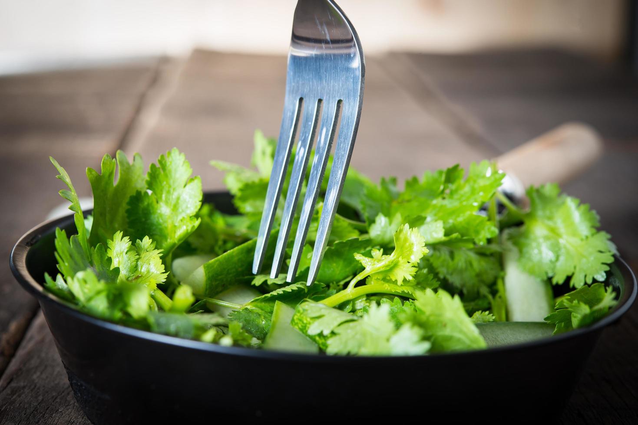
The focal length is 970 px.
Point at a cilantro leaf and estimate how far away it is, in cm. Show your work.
Pixel: (358, 331)
Edges: (292, 320), (428, 344)
Size in pixels = sqrt((428 - 292)**2 + (344 - 320)**2) = 138 px
Physical size ~ 3.5 cm
Depth = focal length * physical size / size in pixels = 970 * 3.5 / 138 = 24.6 cm
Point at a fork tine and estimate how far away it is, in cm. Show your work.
Pixel: (334, 187)
Edges: (309, 285), (352, 105)
Size in pixels = sqrt((352 - 309)**2 + (285 - 105)**2) = 185 px
Physical size ~ 5.4 cm
Depth = focal length * physical size / size in pixels = 970 * 5.4 / 185 = 28.3 cm
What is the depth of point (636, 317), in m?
0.38
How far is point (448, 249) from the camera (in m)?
0.31
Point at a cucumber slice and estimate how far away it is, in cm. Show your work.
Pixel: (523, 289)
Edges: (503, 233), (538, 321)
Size in pixels = sqrt((538 - 503)**2 + (321 - 233)**2) = 95 px
Physical size ~ 3.1 cm
Depth = focal length * physical size / size in pixels = 970 * 3.1 / 95 = 31.7 cm
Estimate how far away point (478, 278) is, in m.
0.32
